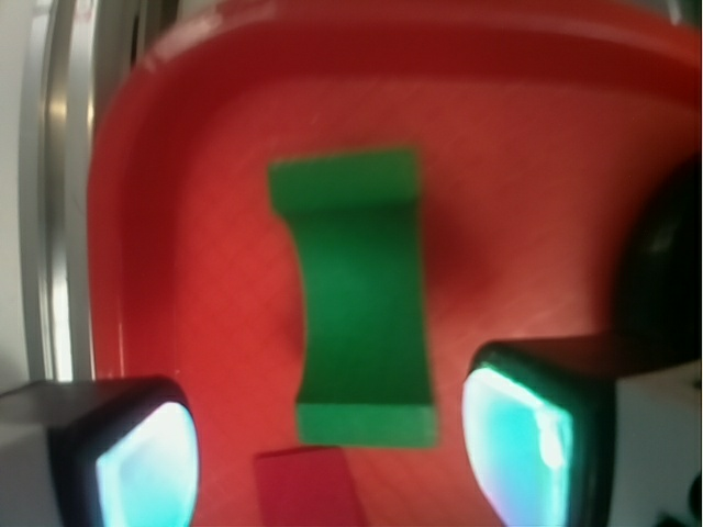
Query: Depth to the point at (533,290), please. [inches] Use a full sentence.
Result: From the lens, the point at (533,290) is about 4.2 inches away.
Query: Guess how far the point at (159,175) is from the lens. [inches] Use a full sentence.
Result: From the viewpoint of this photo, the point at (159,175) is 4.4 inches away.
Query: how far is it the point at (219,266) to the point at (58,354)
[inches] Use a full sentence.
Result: A string stretched from the point at (219,266) to the point at (58,354) would measure 2.6 inches.
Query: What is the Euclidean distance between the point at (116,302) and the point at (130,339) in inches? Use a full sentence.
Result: The distance separating the point at (116,302) and the point at (130,339) is roughly 0.5 inches.
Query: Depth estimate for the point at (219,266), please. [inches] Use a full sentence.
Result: The scene depth at the point at (219,266) is 4.6 inches.
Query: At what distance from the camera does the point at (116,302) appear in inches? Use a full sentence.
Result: The point at (116,302) sits 4.3 inches from the camera.
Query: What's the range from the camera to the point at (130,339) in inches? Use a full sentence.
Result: The z-distance from the camera to the point at (130,339) is 4.5 inches.
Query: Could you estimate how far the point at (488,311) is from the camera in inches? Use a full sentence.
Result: Measured from the camera, the point at (488,311) is 4.3 inches away.
